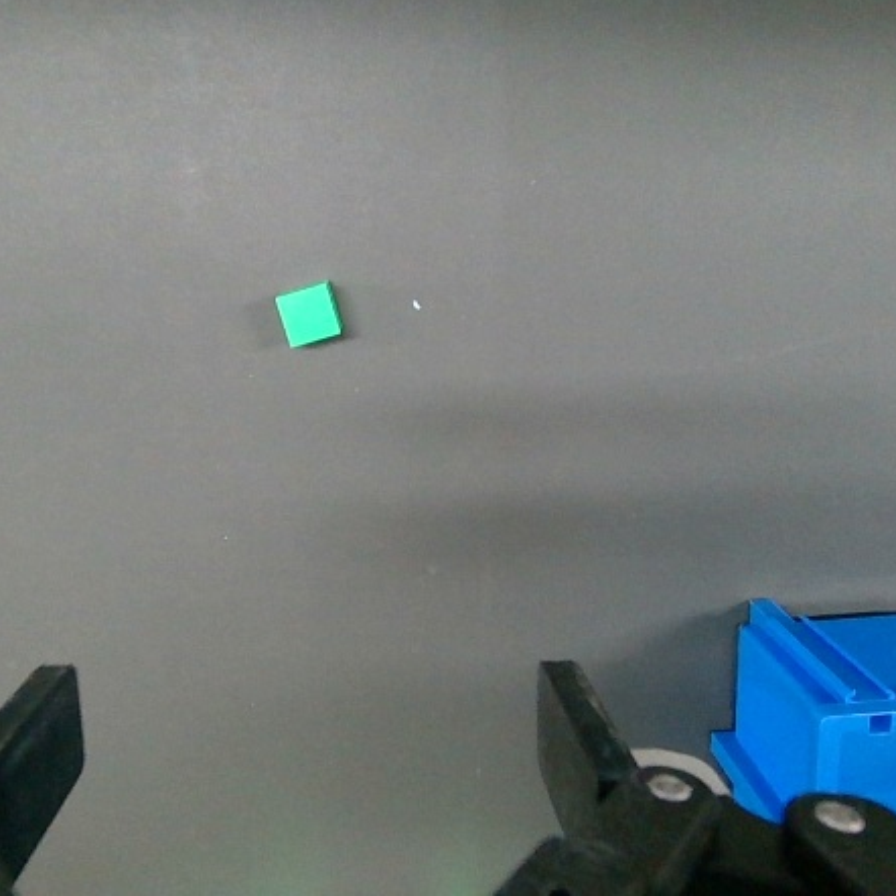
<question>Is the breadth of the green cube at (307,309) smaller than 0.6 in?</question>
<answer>No.</answer>
